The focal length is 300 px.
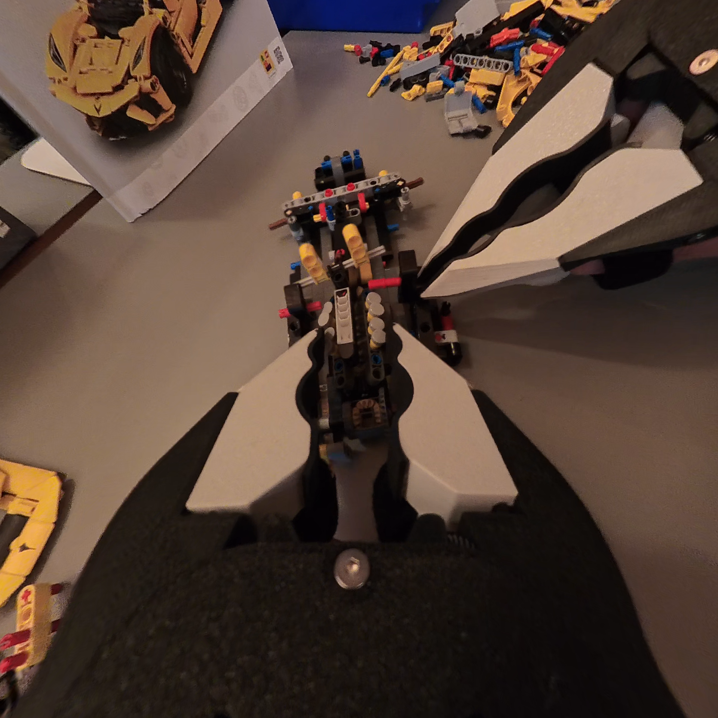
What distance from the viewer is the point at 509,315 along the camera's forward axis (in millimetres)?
186

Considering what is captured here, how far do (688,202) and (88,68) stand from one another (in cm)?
34.7

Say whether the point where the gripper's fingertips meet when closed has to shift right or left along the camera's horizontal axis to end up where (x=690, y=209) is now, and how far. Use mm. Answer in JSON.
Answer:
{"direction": "right", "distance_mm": 102}

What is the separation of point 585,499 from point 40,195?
513mm

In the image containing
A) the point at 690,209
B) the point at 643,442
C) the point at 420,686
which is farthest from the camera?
the point at 643,442

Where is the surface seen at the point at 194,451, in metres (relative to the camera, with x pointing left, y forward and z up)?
(0.041, 0.074, -0.023)

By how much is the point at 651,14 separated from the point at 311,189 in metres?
0.213

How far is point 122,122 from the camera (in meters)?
0.234

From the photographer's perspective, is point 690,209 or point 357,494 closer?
point 690,209

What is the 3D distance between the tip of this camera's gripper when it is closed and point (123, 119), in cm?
26.4

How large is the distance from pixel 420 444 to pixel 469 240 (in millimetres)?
115

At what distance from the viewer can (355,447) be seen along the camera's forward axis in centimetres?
16.4

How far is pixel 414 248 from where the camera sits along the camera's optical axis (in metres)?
0.218

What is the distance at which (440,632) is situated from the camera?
0.141ft

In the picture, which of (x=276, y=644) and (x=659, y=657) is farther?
(x=659, y=657)

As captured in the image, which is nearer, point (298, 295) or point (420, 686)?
point (420, 686)

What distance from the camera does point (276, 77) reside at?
0.341m

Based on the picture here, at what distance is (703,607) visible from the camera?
120 millimetres

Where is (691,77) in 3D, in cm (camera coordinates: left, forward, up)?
(-10.1, 9.2, 8.6)

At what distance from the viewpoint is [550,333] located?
0.178m

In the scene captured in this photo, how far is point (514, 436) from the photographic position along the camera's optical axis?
0.079 m

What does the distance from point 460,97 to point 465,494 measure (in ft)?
1.109

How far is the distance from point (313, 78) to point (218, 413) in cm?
41.5

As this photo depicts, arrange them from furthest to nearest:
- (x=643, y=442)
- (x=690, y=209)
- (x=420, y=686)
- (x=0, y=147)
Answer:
1. (x=0, y=147)
2. (x=643, y=442)
3. (x=690, y=209)
4. (x=420, y=686)

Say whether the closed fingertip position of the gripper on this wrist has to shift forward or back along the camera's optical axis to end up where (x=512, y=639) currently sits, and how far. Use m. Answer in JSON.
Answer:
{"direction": "back", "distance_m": 0.110}

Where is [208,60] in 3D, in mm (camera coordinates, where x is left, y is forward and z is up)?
(139, 277, 274)

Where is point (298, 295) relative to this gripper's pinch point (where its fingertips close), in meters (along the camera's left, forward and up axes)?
(0.031, 0.000, 0.018)
